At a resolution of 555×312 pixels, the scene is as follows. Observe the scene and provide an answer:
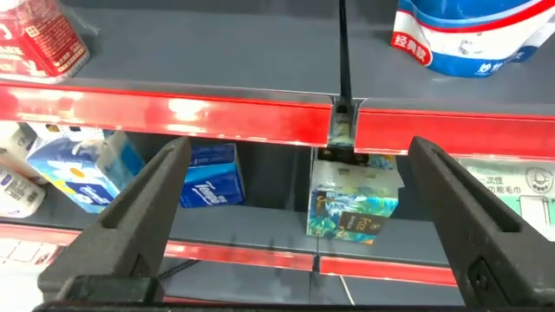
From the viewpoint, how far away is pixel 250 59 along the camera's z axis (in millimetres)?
279

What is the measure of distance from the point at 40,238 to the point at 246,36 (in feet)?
2.255

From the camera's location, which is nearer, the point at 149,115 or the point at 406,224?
the point at 149,115

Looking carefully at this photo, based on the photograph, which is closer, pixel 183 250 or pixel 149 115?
pixel 149 115

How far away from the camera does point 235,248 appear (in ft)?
1.892

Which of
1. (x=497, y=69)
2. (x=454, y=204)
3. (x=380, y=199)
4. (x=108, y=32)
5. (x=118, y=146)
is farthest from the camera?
(x=118, y=146)

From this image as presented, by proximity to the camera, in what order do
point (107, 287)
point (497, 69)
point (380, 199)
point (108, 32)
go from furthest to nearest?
point (380, 199)
point (108, 32)
point (497, 69)
point (107, 287)

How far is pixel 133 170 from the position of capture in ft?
1.817

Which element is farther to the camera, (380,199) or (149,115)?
(380,199)

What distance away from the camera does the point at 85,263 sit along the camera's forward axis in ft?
0.218

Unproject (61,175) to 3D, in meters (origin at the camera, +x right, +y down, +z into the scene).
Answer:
(-0.376, 0.035, 0.493)

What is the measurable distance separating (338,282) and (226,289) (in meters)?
0.343

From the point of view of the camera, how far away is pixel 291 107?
247 mm

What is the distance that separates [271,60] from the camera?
276mm

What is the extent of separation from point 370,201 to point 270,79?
258 mm

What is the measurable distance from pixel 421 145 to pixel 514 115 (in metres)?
0.182

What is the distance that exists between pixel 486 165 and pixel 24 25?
0.682 m

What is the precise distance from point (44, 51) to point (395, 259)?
597mm

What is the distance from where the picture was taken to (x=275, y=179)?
650 millimetres

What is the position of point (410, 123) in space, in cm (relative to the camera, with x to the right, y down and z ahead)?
(11.5, -2.7, 24.1)

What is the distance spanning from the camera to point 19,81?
0.266m

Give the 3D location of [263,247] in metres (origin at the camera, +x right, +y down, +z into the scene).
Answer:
(-0.026, 0.186, 0.572)

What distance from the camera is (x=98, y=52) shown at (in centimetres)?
29.4
